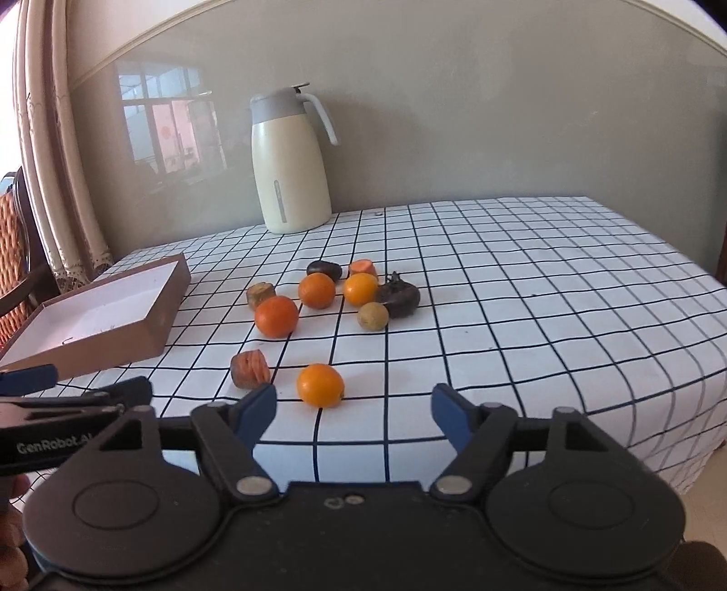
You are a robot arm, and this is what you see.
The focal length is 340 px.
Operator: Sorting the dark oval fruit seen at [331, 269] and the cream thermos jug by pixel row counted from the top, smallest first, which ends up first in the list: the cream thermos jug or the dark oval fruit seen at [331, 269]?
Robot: the cream thermos jug
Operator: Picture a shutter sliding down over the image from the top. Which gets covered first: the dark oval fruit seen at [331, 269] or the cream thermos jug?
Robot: the cream thermos jug
